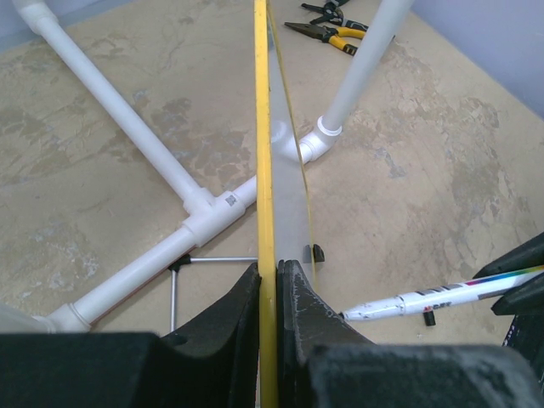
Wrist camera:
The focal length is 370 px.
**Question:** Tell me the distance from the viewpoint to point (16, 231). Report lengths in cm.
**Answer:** Around 37.8 cm.

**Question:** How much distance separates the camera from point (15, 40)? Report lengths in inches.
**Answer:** 18.8 in.

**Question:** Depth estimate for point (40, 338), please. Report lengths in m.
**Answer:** The depth is 0.034 m.

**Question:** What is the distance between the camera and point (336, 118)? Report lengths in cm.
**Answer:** It's roughly 44.3 cm from the lens.

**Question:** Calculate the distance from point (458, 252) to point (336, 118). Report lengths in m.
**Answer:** Straight line: 0.251 m.

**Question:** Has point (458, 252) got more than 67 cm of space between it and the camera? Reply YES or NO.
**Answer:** NO

